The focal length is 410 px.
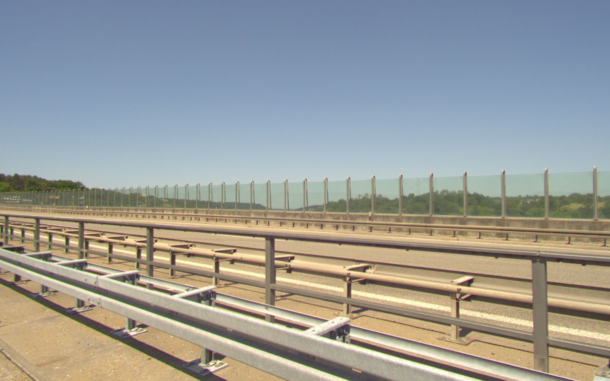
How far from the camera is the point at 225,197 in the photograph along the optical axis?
37.2 meters

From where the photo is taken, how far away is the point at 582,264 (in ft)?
38.6

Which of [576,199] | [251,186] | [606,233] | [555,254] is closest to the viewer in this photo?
[555,254]

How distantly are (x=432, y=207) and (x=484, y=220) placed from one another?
10.6ft

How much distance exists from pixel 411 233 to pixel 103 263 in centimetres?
1921

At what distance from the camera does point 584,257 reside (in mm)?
14126

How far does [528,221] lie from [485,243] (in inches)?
109

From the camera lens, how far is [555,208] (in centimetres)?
2044

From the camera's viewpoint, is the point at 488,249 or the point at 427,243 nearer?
the point at 488,249

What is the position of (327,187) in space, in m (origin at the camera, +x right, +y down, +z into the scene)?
(1.62, -0.25, 29.39)

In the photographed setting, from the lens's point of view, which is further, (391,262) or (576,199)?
(576,199)

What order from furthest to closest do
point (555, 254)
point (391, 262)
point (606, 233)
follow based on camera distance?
1. point (606, 233)
2. point (555, 254)
3. point (391, 262)

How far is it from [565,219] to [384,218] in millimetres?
9744

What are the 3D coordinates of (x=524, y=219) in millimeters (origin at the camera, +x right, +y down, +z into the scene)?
(11262, 1460, 21126)

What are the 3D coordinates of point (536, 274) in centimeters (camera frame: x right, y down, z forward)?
(547, 194, 975)

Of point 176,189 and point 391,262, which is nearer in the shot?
point 391,262

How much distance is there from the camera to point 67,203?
61612mm

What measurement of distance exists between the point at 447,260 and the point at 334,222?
15151 millimetres

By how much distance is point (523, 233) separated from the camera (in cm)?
2000

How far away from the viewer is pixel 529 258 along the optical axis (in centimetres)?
1345

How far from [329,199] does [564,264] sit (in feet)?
60.8

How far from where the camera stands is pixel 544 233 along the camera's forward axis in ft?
63.9

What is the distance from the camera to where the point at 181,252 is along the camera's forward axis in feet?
23.5
